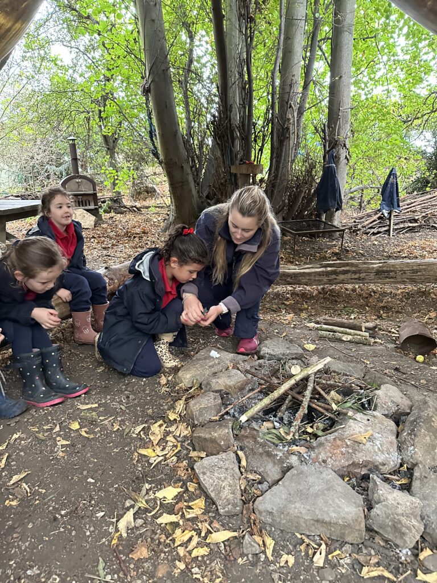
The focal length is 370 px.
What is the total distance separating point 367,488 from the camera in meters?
1.67

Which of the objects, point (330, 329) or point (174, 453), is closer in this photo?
point (174, 453)

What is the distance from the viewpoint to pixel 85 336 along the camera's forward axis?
114 inches

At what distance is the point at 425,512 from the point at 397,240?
678 centimetres

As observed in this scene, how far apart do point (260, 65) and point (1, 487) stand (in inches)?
348

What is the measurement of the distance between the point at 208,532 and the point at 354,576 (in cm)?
56

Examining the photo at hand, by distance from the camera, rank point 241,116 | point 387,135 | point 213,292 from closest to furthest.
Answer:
1. point 213,292
2. point 241,116
3. point 387,135

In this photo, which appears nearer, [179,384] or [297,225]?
[179,384]

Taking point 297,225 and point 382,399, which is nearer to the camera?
point 382,399

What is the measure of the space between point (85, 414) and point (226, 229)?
1.49m

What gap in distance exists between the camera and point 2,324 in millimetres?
2229

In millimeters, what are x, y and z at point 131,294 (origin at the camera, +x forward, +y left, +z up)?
(2459, 577, -21)

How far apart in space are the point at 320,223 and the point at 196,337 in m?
4.88

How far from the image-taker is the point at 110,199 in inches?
398

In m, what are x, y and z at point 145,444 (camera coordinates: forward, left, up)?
(1.95, 0.38, -0.80)

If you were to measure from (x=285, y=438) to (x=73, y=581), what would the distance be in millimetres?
1061

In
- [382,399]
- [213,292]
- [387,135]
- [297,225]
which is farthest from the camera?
[387,135]

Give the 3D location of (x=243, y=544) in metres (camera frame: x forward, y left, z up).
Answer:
(1.46, -0.10, -0.99)

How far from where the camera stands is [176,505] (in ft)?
5.32

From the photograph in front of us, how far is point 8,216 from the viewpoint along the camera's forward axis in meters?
4.27

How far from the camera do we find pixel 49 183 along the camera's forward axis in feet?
43.5

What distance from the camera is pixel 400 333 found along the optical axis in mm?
2930

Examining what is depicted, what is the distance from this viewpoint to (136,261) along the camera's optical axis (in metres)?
2.46
